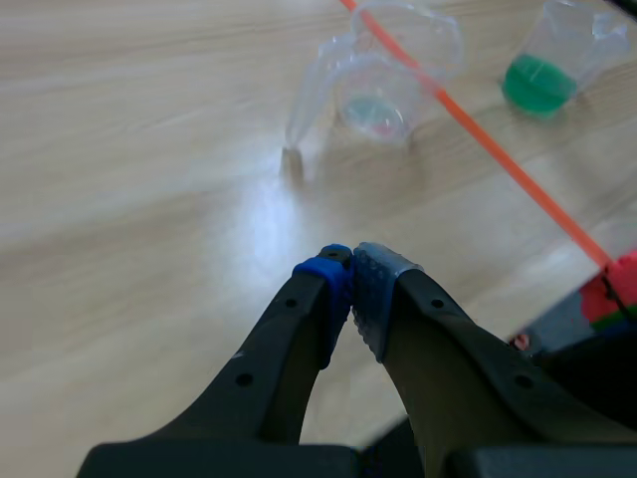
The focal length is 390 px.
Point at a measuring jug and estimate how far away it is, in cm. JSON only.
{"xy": [575, 40], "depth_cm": 38.3}
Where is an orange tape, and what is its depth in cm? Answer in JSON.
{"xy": [544, 201], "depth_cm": 37.0}
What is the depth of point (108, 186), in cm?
27.6
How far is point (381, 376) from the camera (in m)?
0.24
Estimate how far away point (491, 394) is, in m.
0.07
